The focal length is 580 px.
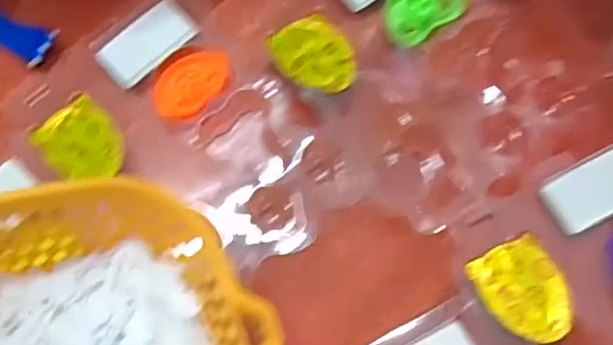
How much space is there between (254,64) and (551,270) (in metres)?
0.196

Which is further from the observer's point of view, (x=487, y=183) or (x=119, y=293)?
(x=487, y=183)

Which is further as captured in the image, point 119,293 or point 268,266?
point 268,266

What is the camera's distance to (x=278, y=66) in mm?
331

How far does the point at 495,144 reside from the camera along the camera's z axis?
1.089 ft

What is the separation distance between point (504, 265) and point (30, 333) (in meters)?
0.228

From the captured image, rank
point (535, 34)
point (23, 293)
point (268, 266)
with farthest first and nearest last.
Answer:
point (535, 34) → point (268, 266) → point (23, 293)

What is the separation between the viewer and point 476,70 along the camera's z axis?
0.350 metres

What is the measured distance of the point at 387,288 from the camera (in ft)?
1.016

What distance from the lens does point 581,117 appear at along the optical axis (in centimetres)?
33.3

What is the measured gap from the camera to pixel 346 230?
12.48 inches

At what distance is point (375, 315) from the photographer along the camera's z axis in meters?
0.303

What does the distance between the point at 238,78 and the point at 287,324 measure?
0.144 metres

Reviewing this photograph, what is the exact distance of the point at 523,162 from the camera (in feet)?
1.076

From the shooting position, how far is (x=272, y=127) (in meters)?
0.334

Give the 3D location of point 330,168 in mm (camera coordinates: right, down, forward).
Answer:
(12, -1, 325)

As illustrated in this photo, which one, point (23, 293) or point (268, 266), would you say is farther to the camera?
point (268, 266)

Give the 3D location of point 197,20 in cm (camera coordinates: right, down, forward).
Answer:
(-6.5, -8.7, 35.2)

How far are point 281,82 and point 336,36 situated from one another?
1.63 inches

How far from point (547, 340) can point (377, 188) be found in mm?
115

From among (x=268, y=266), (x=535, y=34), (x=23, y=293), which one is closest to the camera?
(x=23, y=293)

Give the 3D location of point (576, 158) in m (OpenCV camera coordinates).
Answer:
(0.142, -0.006, 0.326)

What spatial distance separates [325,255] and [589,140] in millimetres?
154
